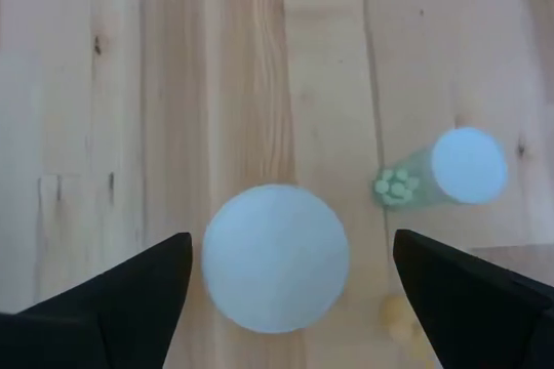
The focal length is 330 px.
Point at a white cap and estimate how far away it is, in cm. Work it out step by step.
Pixel: (468, 159)
Endpoints: (469, 127), (469, 203)
Size in the image = 203 - 127 = 76 px
True size: about 2.7 cm
Depth = focal length * true size / size in the image = 330 * 2.7 / 76 = 11.7 cm
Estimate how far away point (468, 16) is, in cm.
18.9
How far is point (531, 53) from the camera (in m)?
0.186
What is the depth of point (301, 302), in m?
0.103
